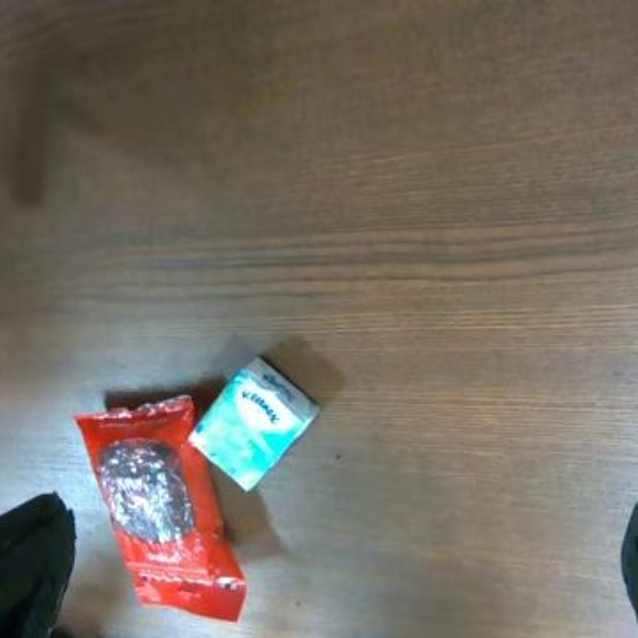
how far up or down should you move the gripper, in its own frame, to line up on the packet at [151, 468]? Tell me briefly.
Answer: It's 0.186 metres down in the gripper's frame.
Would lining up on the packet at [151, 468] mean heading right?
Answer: nope
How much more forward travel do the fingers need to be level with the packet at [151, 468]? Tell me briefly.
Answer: Approximately 0.241 metres.
